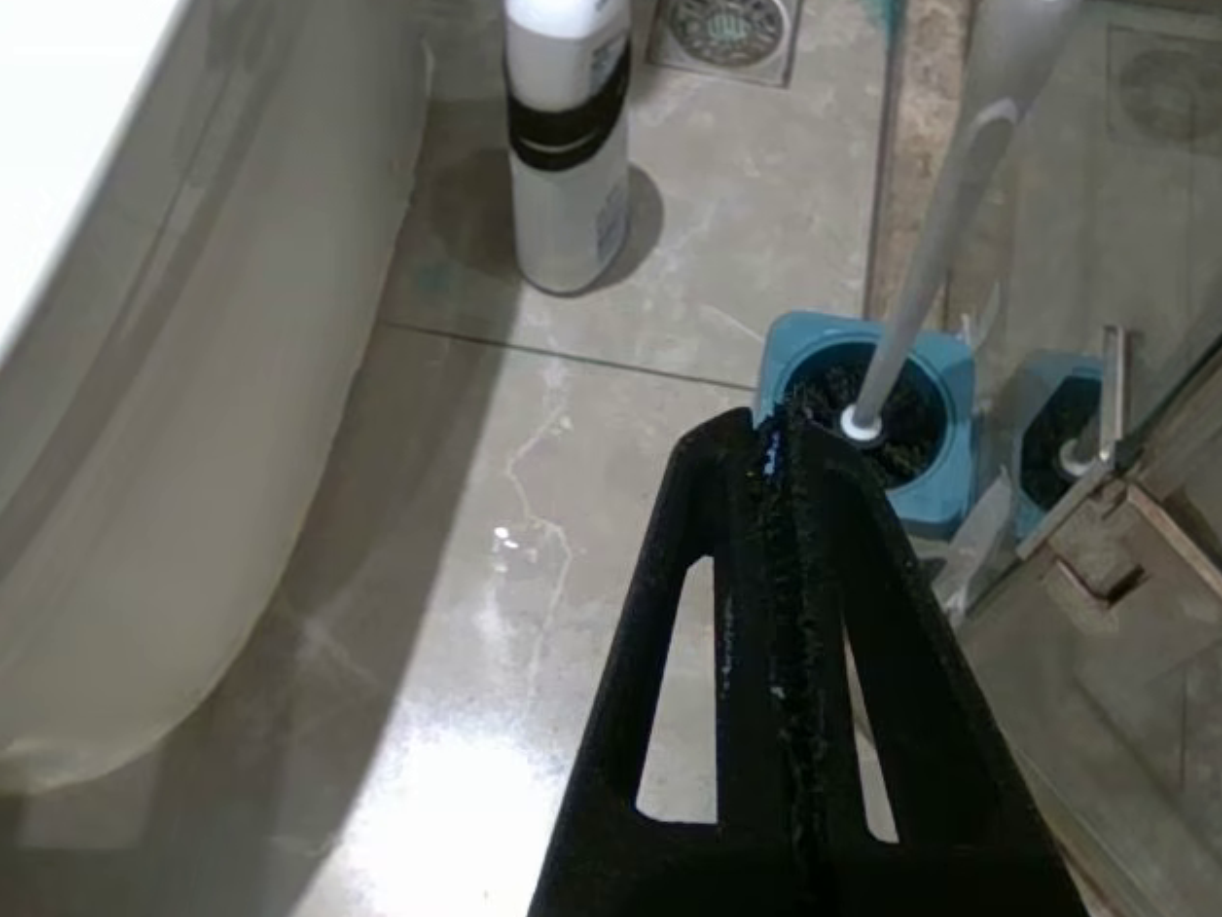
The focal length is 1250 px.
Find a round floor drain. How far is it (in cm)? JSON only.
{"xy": [726, 16], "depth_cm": 85.7}
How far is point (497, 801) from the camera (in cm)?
66.4
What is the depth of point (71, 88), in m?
0.343
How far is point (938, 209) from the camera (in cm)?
42.8
